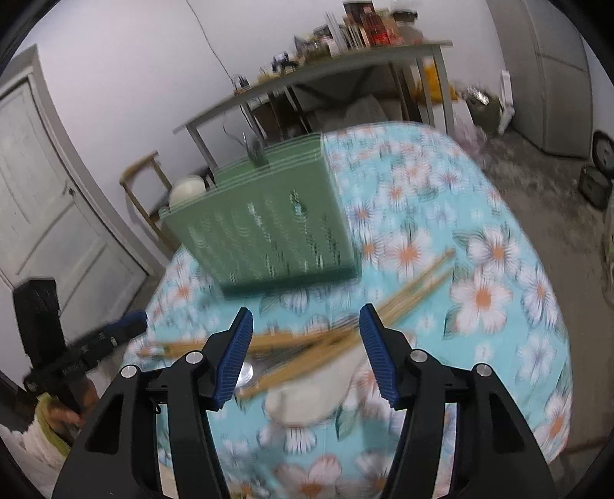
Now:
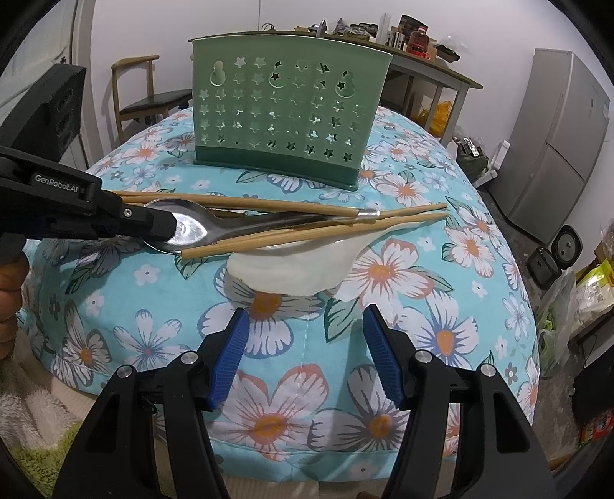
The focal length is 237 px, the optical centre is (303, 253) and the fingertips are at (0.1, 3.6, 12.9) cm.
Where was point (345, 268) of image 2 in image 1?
[349, 380]
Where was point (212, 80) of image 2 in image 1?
[195, 241]
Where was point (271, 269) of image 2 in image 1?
[295, 396]
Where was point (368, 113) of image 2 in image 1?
[332, 217]
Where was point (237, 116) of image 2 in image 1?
[234, 262]
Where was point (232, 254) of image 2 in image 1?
[269, 390]
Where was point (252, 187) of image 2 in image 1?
[271, 315]
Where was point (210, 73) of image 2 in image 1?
[190, 236]
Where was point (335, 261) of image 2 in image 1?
[342, 374]
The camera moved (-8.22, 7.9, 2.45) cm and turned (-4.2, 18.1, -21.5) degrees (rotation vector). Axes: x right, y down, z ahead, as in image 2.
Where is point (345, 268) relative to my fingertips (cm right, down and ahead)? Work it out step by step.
In image 1: (349, 380)
Lens distortion: significant, but it mostly cancels in the depth
With the camera's turn undone = (349, 380) rotated by (4.2, -18.1, 21.5) degrees = (229, 355)
Shift in x = 229 − 345 = -116 px
Pixels from centre = 229 − 303 = -74 px
Depth = (focal length × move right − pixels from centre × move ahead) ÷ shift = (237 × (-8.22) − (-74) × 2.45) ÷ (-116) = (-1948.14 − (-181.3)) ÷ (-116) = -1766.84 ÷ (-116) = 15.2 cm
Right of the camera = (x − centre x) × depth ÷ focal length = (345 − 303) × 15.2 ÷ 237 = 2.7 cm
Down from the camera = (y − centre y) × depth ÷ focal length = (268 − 253) × 15.2 ÷ 237 = 1.0 cm
Offset = (right, down, depth) − fingertips = (2.7, 1.0, 15.2) − (0.1, 3.6, 12.9) = (2.6, -2.6, 2.3) cm
Between the fingers? no
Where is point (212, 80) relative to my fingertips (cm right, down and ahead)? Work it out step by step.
In image 1: (195, 241)
Lens distortion: too large to triangulate
Estimated depth ≈ 16.5 cm
Right of the camera ≈ -8.6 cm
Down from the camera ≈ -16.3 cm
Offset = (right, down, depth) − fingertips = (-8.6, -16.3, 16.5) − (0.1, 3.6, 12.9) = (-8.7, -19.9, 3.6) cm
Between the fingers? no
